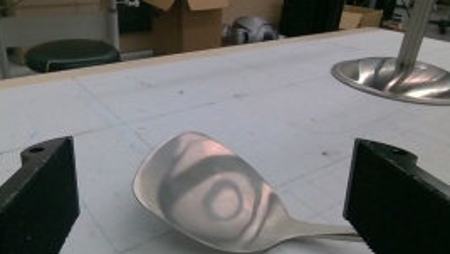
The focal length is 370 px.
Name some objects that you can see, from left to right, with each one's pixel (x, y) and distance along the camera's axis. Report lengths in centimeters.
1. black round stool: [66, 54], 116.6 cm
2. brown cardboard box: [353, 17], 239.9 cm

